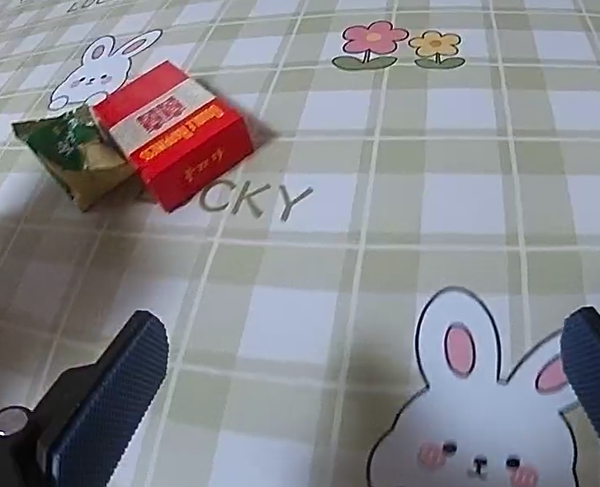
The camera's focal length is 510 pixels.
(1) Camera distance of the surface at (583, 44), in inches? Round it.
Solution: 10
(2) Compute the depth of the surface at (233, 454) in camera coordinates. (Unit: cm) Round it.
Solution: 17
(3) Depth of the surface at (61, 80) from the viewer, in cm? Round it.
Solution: 35
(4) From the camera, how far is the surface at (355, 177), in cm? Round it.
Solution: 23
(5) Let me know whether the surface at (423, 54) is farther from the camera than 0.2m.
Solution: yes
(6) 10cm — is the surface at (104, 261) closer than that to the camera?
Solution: no
